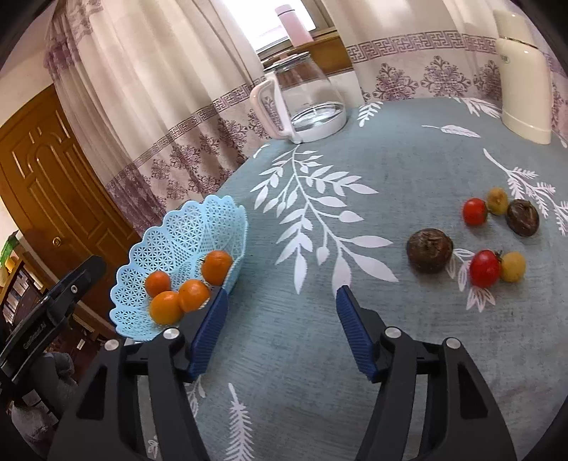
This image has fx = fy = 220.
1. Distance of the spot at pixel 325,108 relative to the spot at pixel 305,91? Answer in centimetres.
6.6 cm
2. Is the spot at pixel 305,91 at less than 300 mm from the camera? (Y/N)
N
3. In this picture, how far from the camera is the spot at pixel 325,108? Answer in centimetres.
43.0 cm
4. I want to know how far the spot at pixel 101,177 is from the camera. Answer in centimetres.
108.4 cm
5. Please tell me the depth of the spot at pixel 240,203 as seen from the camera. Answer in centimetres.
35.1 cm
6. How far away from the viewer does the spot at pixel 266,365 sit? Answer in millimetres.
153 mm
